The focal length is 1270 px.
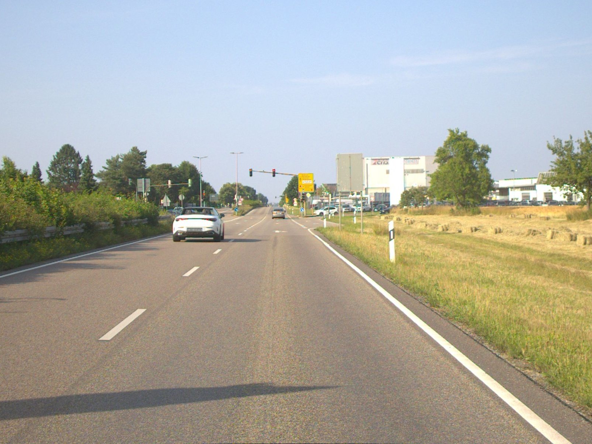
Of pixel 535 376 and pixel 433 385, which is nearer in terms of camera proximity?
pixel 433 385

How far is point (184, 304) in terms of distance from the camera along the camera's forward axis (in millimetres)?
18489

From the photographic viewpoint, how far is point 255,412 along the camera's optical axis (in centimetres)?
921

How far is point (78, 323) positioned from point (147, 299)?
3.62 meters

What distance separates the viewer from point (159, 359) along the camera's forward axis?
12.2m

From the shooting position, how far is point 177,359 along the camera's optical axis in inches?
484

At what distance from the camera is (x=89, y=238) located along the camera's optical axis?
39.8 meters

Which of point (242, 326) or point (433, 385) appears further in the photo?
point (242, 326)

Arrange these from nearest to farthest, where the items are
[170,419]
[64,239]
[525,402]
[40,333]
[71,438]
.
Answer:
[71,438], [170,419], [525,402], [40,333], [64,239]

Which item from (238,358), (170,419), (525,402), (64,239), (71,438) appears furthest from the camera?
(64,239)

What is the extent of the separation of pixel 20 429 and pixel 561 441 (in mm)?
3535

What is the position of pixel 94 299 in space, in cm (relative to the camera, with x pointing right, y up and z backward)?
(-304, -117, -1913)

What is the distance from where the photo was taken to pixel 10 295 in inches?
781

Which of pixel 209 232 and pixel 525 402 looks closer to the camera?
pixel 525 402

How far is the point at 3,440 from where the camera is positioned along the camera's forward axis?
316 inches

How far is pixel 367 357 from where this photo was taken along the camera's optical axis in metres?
12.5

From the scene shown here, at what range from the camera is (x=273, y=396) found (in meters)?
9.88

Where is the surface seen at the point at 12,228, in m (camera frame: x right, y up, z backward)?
(-6.58, -0.16, -29.42)

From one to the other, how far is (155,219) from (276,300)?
4176 cm

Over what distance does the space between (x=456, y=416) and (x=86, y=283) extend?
1465 centimetres

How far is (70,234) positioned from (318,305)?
2099cm

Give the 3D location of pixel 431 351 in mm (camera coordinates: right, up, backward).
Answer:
(1383, -1309, -12891)

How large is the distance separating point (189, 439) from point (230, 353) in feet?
14.7
